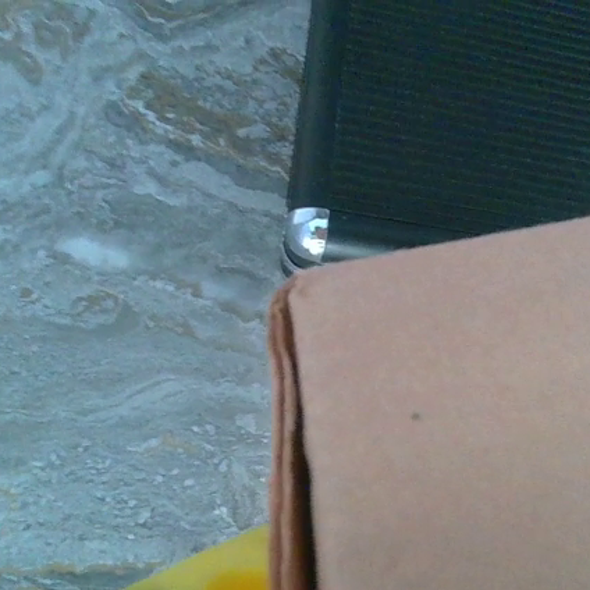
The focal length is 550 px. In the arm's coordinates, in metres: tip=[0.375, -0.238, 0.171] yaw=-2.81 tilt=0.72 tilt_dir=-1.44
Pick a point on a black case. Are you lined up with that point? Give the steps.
Black case: at (458, 118)
Where the gripper would land if lowered vertically: (282, 501)
Error right in the picture ≈ 0.062 m
Error up in the picture ≈ 0.147 m
Picture right, in the arm's axes = (cos(yaw), sin(yaw)) = (cos(-2.81), sin(-2.81)) = (-0.946, -0.326)
Picture up, in the arm's axes = (-sin(yaw), cos(yaw)) = (0.326, -0.946)
Move = error right × picture right + error up × picture up = 0.062 × (-0.946, -0.326) + 0.147 × (0.326, -0.946) = (-0.011, -0.159) m
New position = tip + move = (0.375, -0.238) + (-0.011, -0.159) = (0.364, -0.397) m
Distance to move = √((-0.011)² + (-0.159)²) = 0.159 m
Lined up (within 0.02 m)? 0.159 ≥ 0.02, so no
